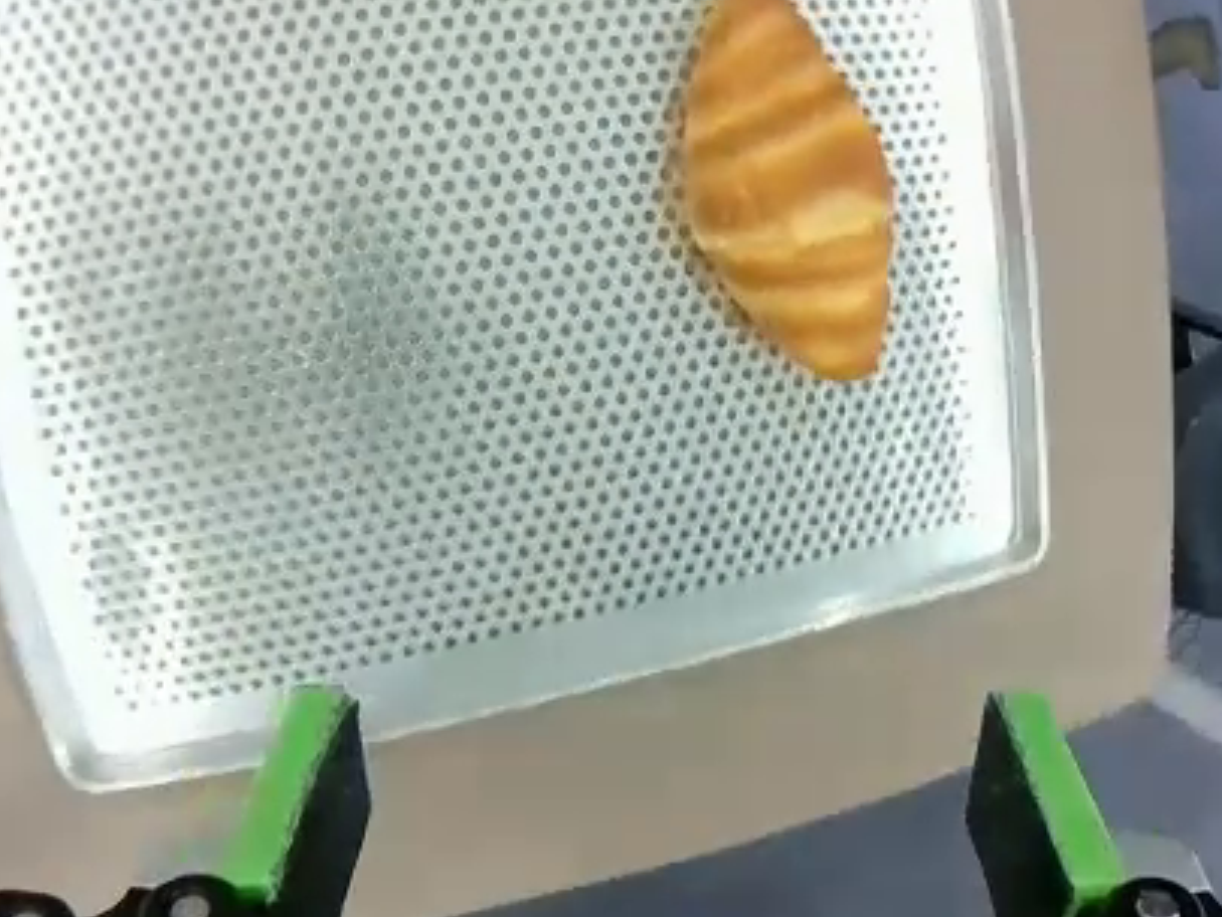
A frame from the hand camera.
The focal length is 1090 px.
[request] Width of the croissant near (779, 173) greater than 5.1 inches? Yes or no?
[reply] no
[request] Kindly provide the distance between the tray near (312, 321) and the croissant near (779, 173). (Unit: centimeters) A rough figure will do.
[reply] 16
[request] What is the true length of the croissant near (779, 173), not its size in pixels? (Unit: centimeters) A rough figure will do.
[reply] 14
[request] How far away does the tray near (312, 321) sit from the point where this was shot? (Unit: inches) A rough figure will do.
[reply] 14
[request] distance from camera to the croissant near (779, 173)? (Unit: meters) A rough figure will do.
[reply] 0.35
